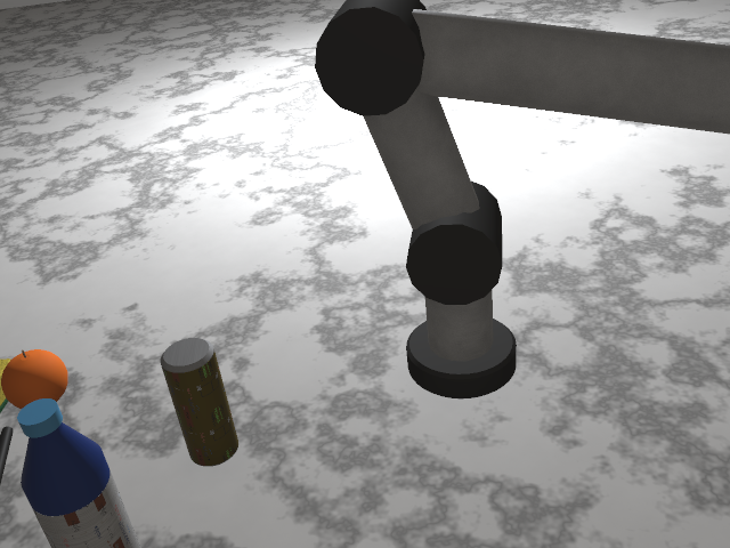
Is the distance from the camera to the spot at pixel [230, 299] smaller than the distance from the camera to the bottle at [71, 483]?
no
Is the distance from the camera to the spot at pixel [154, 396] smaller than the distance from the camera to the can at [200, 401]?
no
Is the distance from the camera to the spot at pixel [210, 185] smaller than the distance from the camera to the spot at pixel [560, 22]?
yes
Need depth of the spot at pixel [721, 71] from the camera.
61.7cm
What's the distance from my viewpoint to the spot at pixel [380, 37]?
62.5cm
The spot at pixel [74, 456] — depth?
57.0cm
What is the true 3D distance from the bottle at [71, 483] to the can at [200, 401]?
16.9cm
